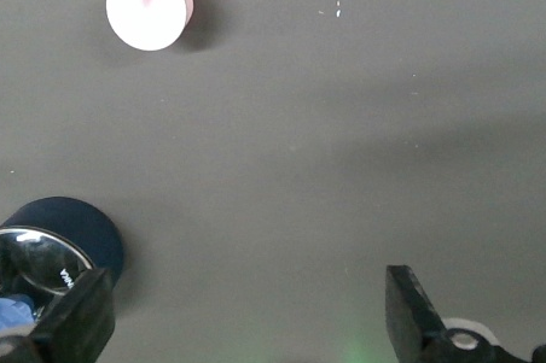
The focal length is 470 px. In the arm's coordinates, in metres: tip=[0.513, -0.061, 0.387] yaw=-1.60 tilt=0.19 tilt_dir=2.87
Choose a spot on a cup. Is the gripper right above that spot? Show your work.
Cup: pixel (149, 6)
Where the gripper would land: (287, 82)
Offset right in the image ≈ -0.149 m
Offset up in the image ≈ 0.089 m
Image right, in the arm's axes = (cos(yaw), sin(yaw)) = (cos(-1.60), sin(-1.60)) = (-0.029, -1.000)
Image up, in the arm's axes = (-sin(yaw), cos(yaw)) = (1.000, -0.029)
Move = offset right × image right + offset up × image up = -0.149 × (-0.029, -1.000) + 0.089 × (1.000, -0.029) = (0.093, 0.146) m
New position = tip + move = (0.513, -0.061) + (0.093, 0.146) = (0.606, 0.085) m
Distance to move = √(0.093² + 0.146²) = 0.173 m
Lined up (within 0.02 m)? 0.173 ≥ 0.02, so no
